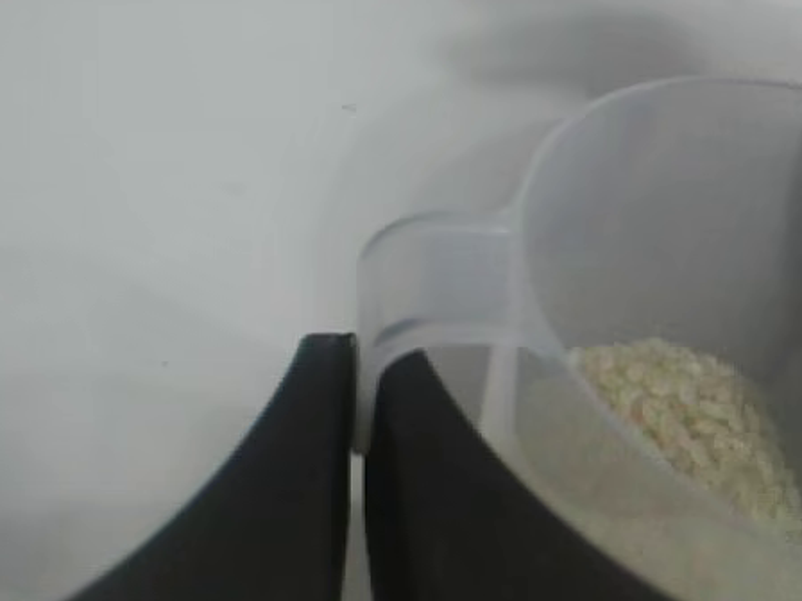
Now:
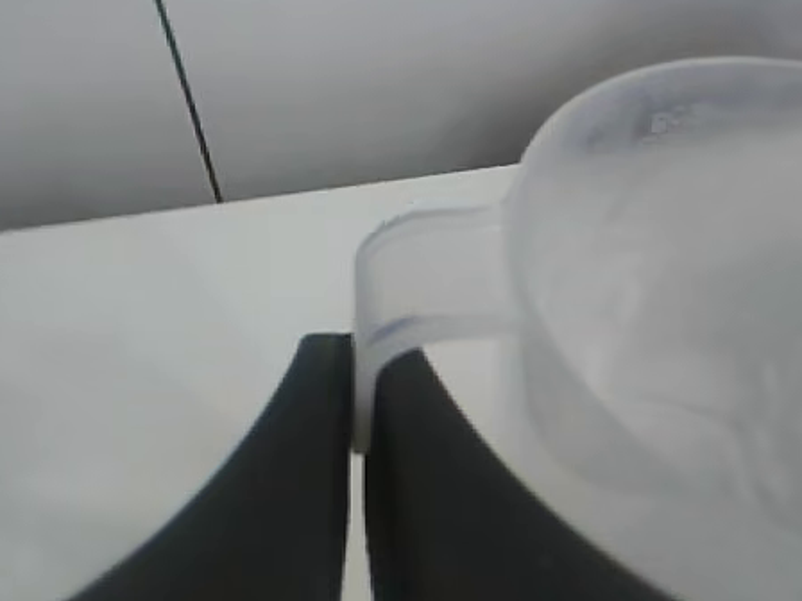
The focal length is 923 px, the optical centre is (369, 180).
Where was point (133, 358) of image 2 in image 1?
out of view
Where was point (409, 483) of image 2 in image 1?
on the gripper
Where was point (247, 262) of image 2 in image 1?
out of view
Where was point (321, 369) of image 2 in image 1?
on the gripper
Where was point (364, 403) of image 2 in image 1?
on the gripper
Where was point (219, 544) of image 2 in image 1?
on the gripper
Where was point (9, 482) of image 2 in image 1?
out of view
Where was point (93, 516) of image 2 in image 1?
out of view
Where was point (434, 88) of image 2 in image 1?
out of view
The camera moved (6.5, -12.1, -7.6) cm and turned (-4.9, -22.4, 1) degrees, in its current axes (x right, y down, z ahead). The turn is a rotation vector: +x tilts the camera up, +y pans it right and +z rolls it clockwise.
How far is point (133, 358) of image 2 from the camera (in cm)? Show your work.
Same point in image 1: out of view, so can't triangulate
Depth by eye ≈ 36.3 cm
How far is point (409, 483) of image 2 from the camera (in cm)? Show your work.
Same point in image 1: it moves with the camera, so can't triangulate
Depth by eye ≈ 8.3 cm
